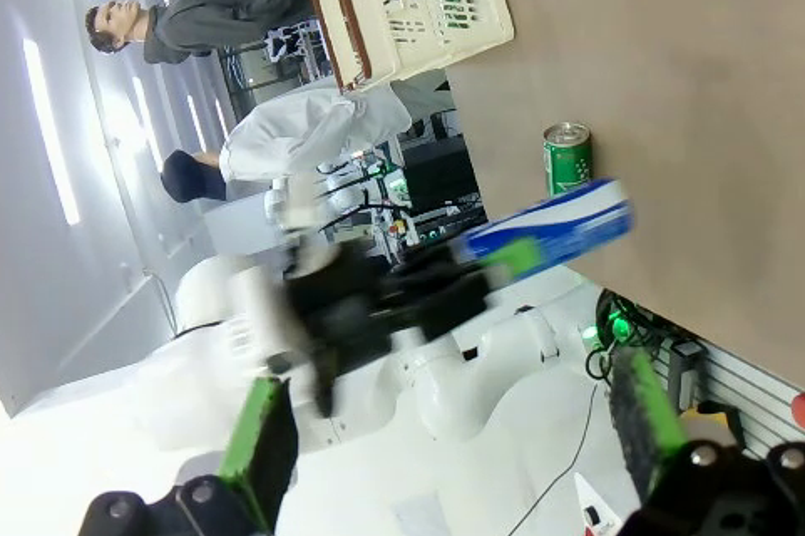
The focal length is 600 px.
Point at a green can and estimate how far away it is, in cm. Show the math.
Location: (566, 141)
Edges: (544, 159), (591, 159)
Size in the image = 591 - 544 = 47 px
True size ≈ 5.3 cm
Distance from the camera = focal length · true size / size in the image = 600 · 5.3 / 47 = 67.7 cm
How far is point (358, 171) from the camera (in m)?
3.259
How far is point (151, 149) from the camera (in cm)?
442.8
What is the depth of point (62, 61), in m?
3.208
